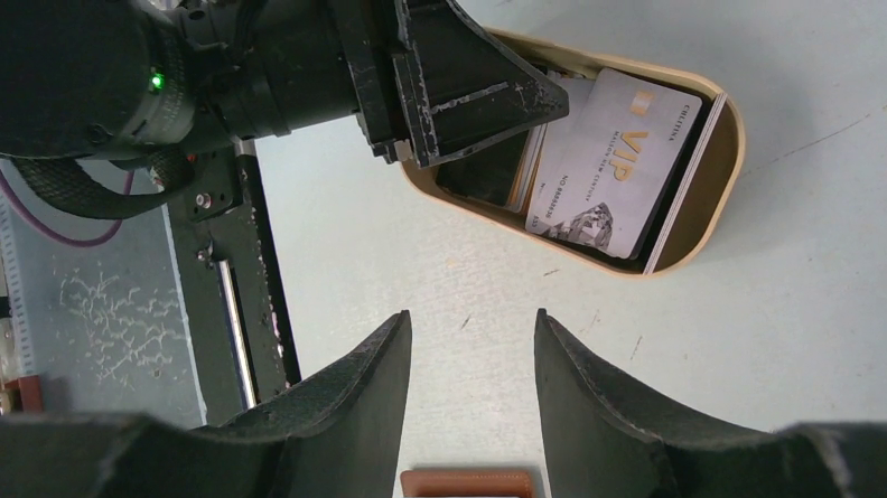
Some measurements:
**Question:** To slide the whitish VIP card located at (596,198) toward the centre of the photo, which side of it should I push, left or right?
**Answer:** Right.

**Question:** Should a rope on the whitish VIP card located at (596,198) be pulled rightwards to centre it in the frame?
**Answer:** No.

